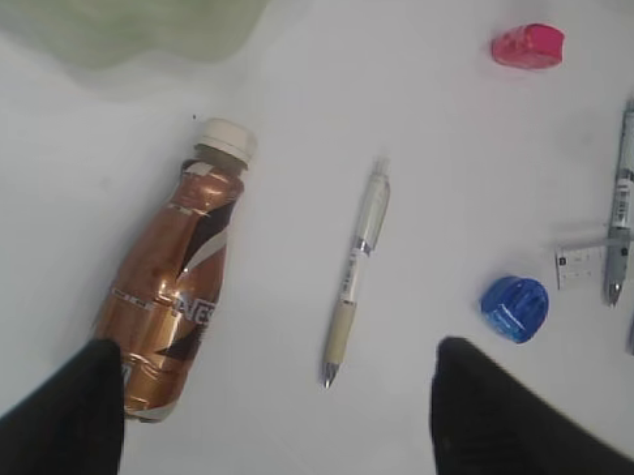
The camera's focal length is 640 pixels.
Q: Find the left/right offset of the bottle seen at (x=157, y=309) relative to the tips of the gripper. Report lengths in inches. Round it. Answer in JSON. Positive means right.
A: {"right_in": -2}
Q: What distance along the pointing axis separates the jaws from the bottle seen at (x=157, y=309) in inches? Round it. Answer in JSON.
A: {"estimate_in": 7}
